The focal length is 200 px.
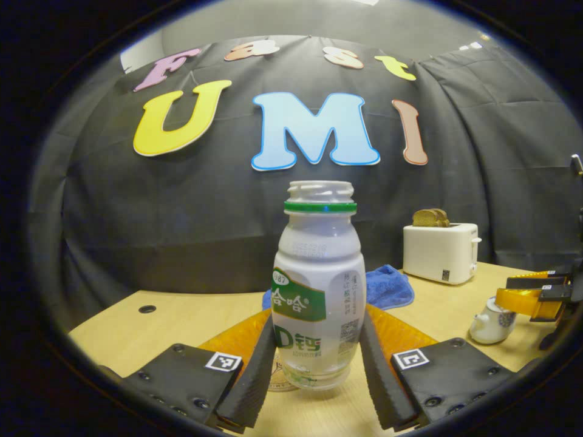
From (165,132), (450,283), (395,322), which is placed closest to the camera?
(395,322)

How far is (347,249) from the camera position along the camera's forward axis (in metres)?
0.091

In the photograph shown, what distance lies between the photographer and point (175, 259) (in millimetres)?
504

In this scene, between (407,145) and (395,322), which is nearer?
(395,322)

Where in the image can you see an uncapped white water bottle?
[318, 285]

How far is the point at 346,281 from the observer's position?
0.089 meters

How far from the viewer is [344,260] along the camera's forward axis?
90 millimetres

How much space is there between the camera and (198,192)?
1.655 feet

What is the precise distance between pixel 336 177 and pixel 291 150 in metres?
0.152

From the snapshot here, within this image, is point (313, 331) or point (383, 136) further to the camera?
point (383, 136)

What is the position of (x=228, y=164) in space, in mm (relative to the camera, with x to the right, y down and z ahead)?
(-181, -172, 507)

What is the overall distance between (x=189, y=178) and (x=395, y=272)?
63.7 centimetres

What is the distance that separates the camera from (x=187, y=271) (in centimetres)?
50.6

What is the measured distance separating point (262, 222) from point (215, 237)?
0.462 ft

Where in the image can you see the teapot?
(491, 325)

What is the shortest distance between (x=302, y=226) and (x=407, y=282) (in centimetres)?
41.1

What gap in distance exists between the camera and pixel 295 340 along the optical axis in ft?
0.312

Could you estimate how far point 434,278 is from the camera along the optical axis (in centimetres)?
38.0

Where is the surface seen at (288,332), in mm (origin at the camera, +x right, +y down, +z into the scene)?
(-4, 76, 97)
